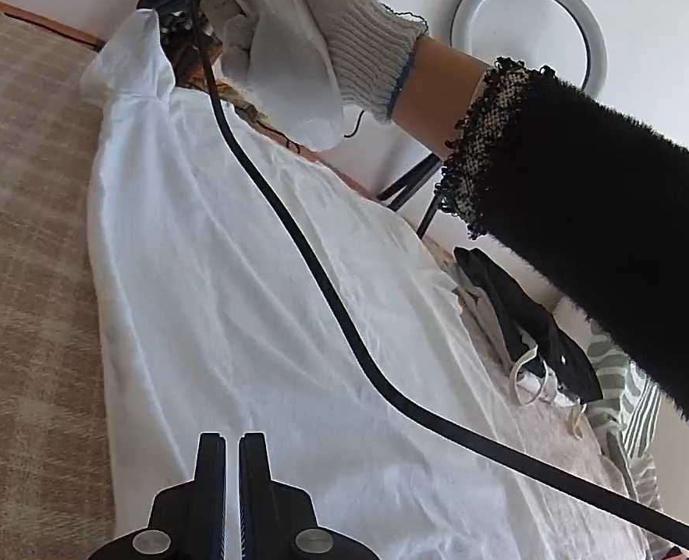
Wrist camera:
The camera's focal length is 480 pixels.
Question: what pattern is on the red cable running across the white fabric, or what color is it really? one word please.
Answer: black

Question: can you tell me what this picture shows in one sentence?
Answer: a gripper's view of white fabric spread over a surface, with a black cable crossing in front and a gloved hand reaching in at the top.

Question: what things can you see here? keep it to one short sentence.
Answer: a white garment, a black cable, a gloved hand with a fuzzy black sleeve, black gripper jaws, and some other fabric items.

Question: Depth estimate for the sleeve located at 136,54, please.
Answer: 32.6 centimetres.

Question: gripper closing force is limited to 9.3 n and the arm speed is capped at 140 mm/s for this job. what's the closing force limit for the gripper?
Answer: 9.3 n

